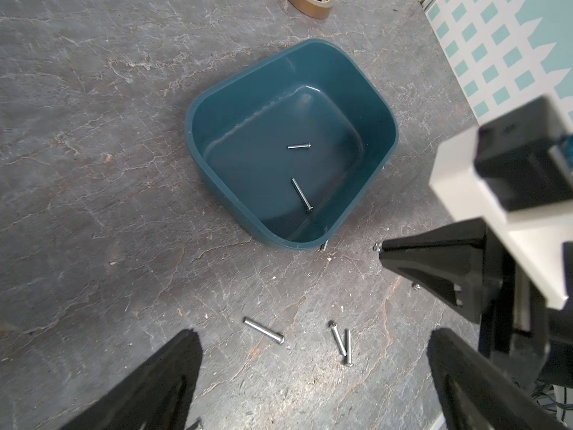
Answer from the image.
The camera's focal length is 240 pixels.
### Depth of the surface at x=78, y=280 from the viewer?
20.2 cm

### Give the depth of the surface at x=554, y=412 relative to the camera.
34.8 cm

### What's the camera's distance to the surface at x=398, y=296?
30.4 cm

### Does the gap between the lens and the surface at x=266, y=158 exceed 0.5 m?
no

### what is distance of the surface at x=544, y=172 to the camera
8.0 cm

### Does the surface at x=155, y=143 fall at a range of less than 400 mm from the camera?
yes

